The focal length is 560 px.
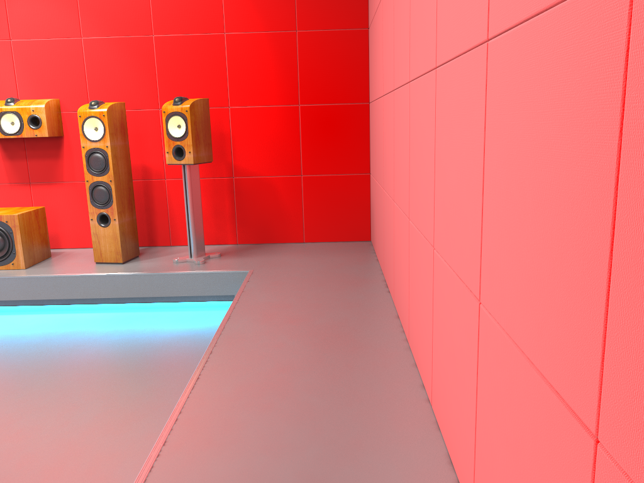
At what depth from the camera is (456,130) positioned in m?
1.29

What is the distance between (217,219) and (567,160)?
3617 millimetres

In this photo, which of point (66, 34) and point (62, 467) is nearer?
point (62, 467)

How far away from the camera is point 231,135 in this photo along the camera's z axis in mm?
4013

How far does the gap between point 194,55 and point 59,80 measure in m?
0.98

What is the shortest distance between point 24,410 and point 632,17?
2.48 m

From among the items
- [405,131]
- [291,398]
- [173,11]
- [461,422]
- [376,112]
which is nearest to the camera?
[461,422]

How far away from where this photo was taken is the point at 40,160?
406 cm

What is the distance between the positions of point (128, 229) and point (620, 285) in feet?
11.6

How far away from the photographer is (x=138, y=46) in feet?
12.8

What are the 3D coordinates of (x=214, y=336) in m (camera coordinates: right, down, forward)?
(-0.45, 0.40, 2.34)

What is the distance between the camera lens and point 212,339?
2302mm

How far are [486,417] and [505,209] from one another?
0.43 meters

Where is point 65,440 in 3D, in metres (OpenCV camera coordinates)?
(-0.94, 0.73, 2.05)

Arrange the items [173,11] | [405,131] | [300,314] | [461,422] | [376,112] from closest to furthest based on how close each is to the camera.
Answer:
[461,422] < [405,131] < [300,314] < [376,112] < [173,11]

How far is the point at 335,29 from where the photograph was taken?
3.85 m

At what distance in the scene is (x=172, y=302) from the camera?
3640mm

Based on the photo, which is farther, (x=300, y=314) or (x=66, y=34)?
(x=66, y=34)

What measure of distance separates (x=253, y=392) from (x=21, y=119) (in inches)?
117

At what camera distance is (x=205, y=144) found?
11.8 feet

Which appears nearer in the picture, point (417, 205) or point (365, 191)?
point (417, 205)

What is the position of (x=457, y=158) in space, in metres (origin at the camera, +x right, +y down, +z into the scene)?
(0.31, -0.19, 1.28)

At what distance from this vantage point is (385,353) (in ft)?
6.96
